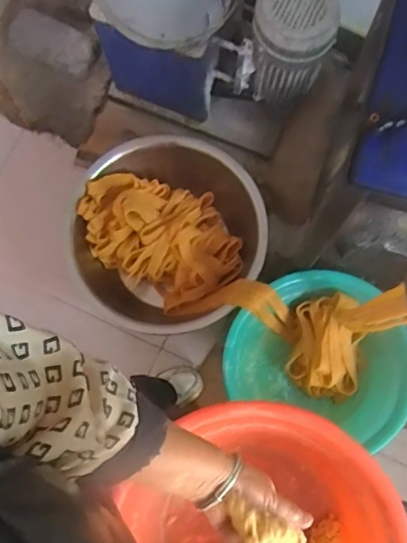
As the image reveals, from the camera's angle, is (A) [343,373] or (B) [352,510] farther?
(A) [343,373]

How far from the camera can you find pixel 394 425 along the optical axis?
3.629 ft

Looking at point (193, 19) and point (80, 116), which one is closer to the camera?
point (193, 19)

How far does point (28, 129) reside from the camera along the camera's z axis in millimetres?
1442

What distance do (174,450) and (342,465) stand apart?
0.386m

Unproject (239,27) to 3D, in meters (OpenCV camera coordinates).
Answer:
(0.094, -0.620, 1.437)

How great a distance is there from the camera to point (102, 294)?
4.354 feet

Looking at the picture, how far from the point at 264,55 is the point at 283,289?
0.478 m

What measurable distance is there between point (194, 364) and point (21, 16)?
0.996 metres

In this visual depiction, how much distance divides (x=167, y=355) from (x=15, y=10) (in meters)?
0.976

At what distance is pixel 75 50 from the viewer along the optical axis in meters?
1.422

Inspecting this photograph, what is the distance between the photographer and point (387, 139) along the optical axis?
0.713 metres

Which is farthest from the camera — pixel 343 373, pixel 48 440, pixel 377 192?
pixel 343 373

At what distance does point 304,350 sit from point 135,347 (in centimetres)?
42.3

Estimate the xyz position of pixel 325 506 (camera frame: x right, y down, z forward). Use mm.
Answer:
(204, 392, 824)

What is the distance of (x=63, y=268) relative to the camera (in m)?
1.334

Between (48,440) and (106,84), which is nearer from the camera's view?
(48,440)

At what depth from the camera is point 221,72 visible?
50.00 inches

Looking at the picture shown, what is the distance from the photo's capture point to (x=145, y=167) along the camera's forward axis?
1288mm

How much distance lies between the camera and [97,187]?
4.115 feet

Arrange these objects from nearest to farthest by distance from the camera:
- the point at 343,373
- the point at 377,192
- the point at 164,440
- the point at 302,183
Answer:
the point at 164,440
the point at 377,192
the point at 343,373
the point at 302,183

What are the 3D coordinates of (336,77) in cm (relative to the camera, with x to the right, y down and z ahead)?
(32.7, -46.6, 133.5)

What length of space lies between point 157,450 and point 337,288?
813 mm
